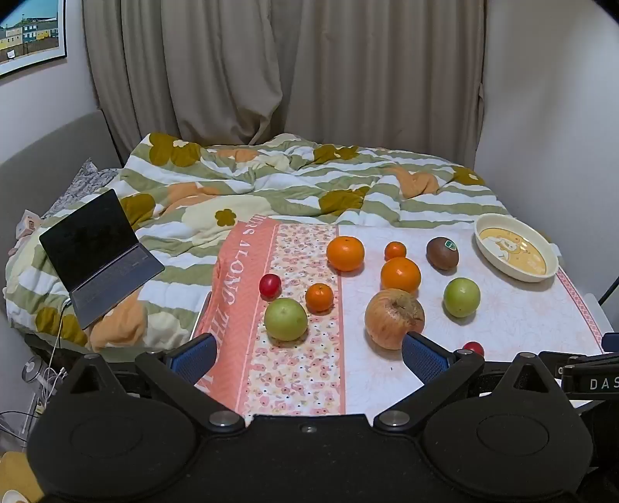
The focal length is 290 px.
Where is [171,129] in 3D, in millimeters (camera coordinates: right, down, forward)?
(-759, -778, 1320)

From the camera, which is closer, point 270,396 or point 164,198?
point 270,396

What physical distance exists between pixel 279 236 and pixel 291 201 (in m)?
0.455

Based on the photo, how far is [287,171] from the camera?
116.9cm

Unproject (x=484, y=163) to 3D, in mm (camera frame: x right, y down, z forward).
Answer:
(949, -577, 1277)

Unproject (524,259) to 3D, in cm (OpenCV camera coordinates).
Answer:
(42.5, -2.3, 45.5)

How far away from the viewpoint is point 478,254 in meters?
0.473

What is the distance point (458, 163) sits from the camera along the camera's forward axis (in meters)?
1.485

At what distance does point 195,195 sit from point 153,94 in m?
0.832

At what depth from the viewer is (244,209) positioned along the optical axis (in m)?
0.875

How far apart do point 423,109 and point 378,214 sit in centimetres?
99.4

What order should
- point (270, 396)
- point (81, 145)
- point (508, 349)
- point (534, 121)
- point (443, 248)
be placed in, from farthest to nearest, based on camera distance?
point (81, 145), point (534, 121), point (443, 248), point (508, 349), point (270, 396)

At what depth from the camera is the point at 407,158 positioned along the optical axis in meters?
1.308

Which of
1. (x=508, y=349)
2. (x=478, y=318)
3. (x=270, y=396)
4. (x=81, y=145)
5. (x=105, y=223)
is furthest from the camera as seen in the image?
(x=81, y=145)

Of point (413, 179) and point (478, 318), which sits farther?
point (413, 179)

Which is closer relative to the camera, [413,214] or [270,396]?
[270,396]

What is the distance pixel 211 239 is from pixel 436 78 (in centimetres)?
142.7

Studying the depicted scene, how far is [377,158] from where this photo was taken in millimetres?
1233

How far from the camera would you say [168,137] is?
1.062m

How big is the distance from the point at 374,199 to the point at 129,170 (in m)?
0.964

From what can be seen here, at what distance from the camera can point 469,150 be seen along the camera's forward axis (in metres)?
1.358

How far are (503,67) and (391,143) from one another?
0.805m

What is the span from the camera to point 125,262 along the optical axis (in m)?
0.748
